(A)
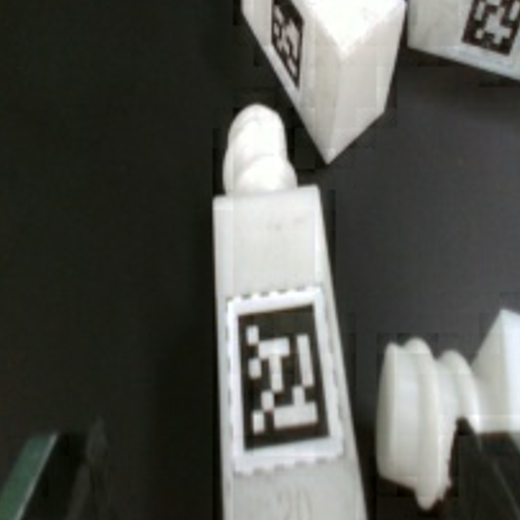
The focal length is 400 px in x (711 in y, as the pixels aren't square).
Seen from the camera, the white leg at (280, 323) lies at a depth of 101 mm.
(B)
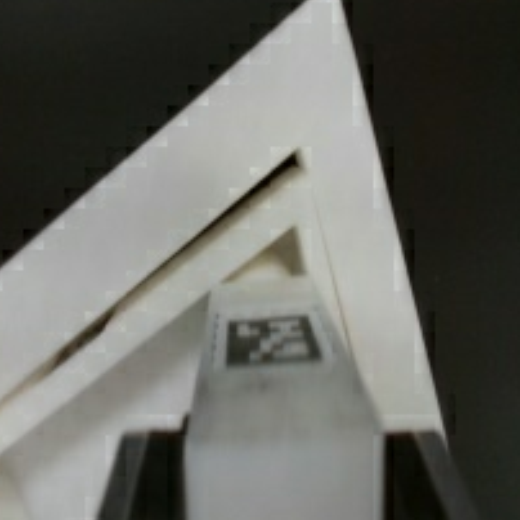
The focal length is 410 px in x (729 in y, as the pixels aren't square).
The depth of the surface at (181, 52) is 143 mm.
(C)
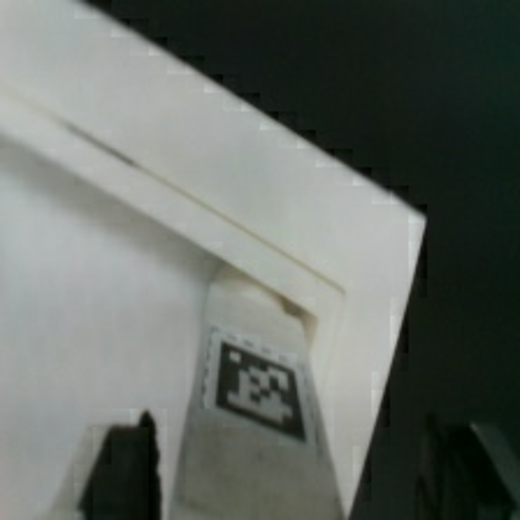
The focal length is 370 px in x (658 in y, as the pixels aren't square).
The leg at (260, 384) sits 90 mm from the camera.
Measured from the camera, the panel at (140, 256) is 140 mm away.
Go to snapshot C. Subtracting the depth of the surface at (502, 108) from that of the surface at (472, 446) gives -68 mm.
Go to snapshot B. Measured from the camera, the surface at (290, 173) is 125 mm away.
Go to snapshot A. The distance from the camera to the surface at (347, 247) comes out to 143 mm.
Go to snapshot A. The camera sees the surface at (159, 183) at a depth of 151 mm.
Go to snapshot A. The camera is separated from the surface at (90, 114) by 162 mm.
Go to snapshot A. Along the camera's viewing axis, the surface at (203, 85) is 168 mm out.
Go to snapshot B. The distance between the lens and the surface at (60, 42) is 141 mm.
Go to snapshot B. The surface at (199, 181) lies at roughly 121 mm from the camera.
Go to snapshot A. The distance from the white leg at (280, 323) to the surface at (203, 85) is 89 mm.
